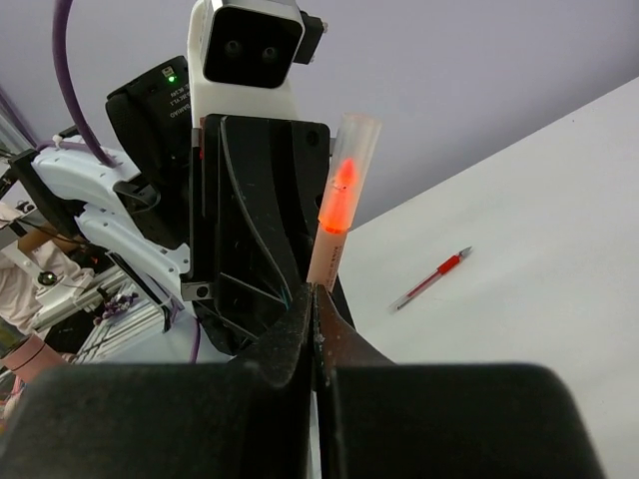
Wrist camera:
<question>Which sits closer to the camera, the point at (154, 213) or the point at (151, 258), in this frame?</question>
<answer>point at (154, 213)</answer>
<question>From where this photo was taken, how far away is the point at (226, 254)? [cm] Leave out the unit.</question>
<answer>19.1</answer>
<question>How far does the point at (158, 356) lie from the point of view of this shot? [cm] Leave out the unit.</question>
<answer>69.0</answer>
